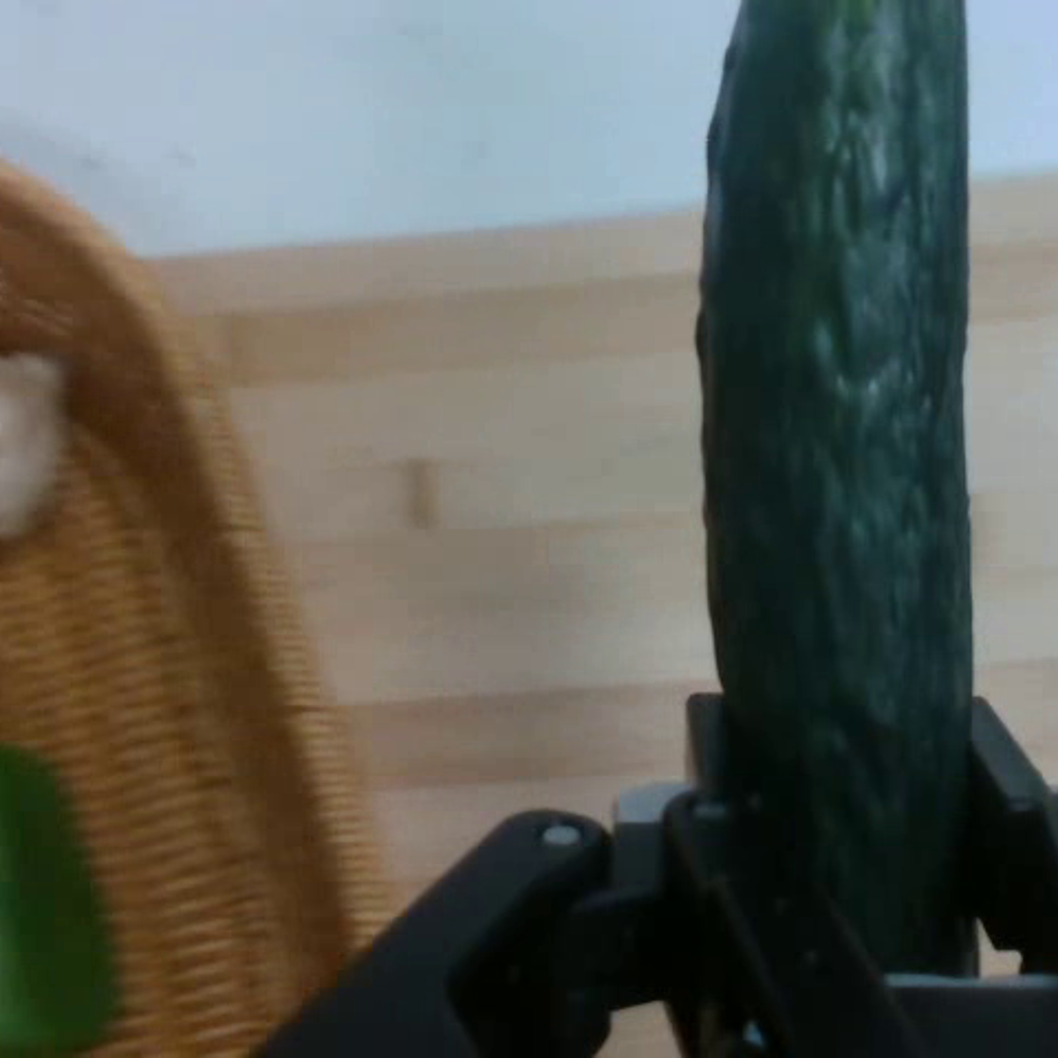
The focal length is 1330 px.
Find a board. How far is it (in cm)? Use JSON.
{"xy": [512, 554], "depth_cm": 38.1}
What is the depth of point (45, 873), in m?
0.32
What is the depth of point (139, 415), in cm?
34.8
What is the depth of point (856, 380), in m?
0.14
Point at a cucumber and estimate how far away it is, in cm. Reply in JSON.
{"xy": [840, 488], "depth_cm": 14.4}
